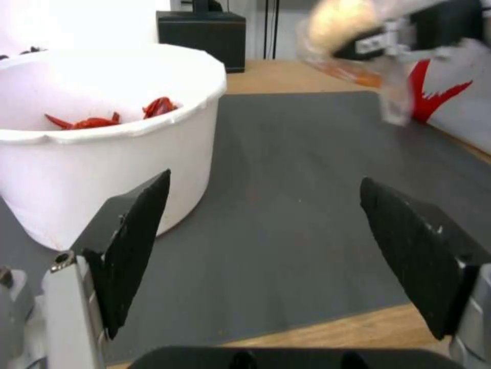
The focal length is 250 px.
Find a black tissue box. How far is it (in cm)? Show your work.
Position in the image: (215, 32)
Opposite edges: (159, 41), (245, 42)
Span in pixels = sqrt((245 - 159)^2 + (42 - 41)^2) = 86 px
Physical span: about 20.1 cm
Depth = focal length * physical span / span in pixels = 250 * 20.1 / 86 = 58.4 cm
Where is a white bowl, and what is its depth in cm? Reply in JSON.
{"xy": [59, 175], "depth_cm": 17.6}
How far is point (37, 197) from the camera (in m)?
0.19
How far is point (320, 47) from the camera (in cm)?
27.2
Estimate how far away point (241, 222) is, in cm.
24.7
